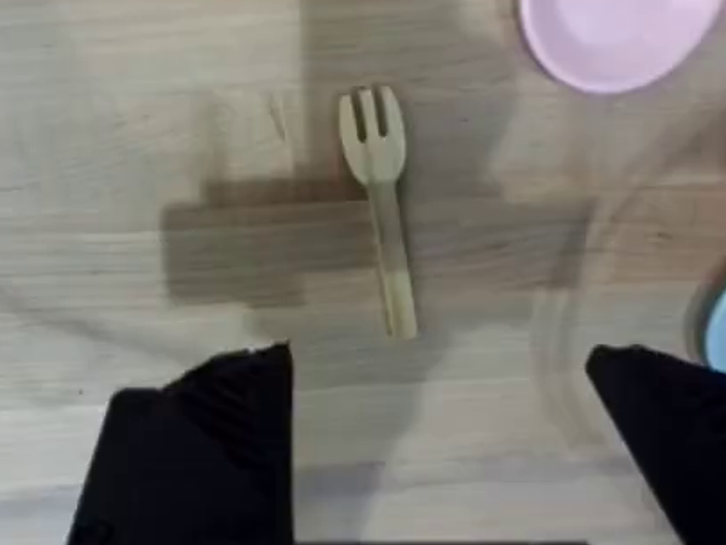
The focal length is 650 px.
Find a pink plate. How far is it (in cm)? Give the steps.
Pixel: (612, 33)
Edges: (527, 39), (700, 39)
Size in pixels = 700 - 527 = 173 px
Actual size ~ 6.8 cm
Depth = focal length * actual size / size in pixels = 650 * 6.8 / 173 = 25.5 cm
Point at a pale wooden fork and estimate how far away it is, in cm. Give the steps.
Pixel: (373, 137)
Edges: (365, 88), (406, 337)
Size in pixels = sqrt((406 - 365)**2 + (337 - 88)**2) = 252 px
Actual size ~ 11.2 cm
Depth = focal length * actual size / size in pixels = 650 * 11.2 / 252 = 28.9 cm
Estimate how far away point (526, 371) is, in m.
0.32
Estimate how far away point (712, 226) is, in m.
0.30
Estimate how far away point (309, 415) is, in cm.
31.7
